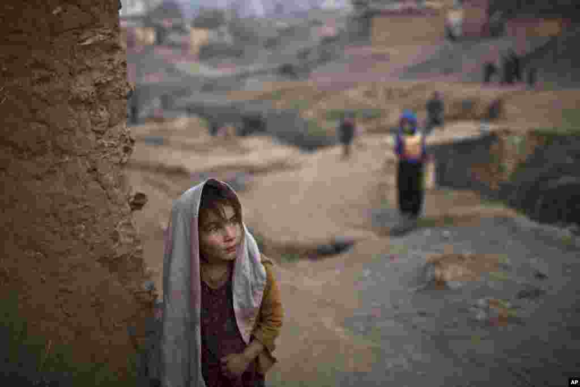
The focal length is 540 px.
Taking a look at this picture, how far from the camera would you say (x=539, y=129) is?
12664 millimetres

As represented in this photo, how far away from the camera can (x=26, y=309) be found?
232 cm

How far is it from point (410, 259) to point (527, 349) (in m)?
2.70

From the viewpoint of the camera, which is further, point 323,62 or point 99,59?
point 323,62

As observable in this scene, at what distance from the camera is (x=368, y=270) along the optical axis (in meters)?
6.51

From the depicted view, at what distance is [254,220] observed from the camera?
941 centimetres

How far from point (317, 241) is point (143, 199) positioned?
565cm

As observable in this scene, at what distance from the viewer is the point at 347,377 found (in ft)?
11.3

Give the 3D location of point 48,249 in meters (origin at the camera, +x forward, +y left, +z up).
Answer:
(2.38, 1.06, -0.24)

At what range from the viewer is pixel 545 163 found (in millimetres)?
11516

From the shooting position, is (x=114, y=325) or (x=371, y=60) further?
(x=371, y=60)

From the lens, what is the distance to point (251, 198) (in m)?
12.1

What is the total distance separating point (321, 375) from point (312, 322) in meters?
0.81

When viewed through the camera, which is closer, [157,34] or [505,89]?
[505,89]

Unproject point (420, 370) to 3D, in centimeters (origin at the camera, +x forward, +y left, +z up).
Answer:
(366, -89, -120)

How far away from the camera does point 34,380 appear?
2316mm

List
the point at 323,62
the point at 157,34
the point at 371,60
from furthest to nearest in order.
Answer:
the point at 157,34 → the point at 323,62 → the point at 371,60

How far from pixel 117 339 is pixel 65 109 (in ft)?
3.62

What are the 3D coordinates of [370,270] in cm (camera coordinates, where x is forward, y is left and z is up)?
(651, -97, -93)

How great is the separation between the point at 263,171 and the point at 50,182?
13416mm

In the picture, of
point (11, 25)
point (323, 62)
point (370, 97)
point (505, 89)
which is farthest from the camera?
point (323, 62)

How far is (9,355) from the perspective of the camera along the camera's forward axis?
2.26 metres

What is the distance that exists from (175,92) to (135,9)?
4661 centimetres
